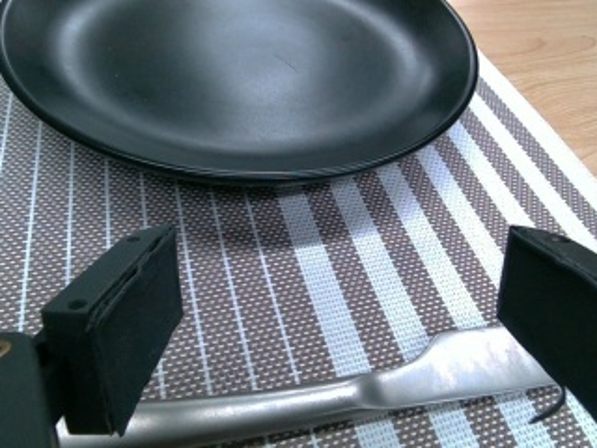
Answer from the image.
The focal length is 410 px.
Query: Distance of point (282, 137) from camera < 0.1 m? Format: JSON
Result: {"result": false}
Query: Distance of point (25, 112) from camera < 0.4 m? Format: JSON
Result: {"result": true}
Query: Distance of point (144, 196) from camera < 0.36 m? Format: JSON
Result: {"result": true}
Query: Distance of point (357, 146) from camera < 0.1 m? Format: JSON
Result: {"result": false}
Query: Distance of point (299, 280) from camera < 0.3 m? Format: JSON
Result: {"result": true}
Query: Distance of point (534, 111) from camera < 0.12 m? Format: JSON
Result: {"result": false}
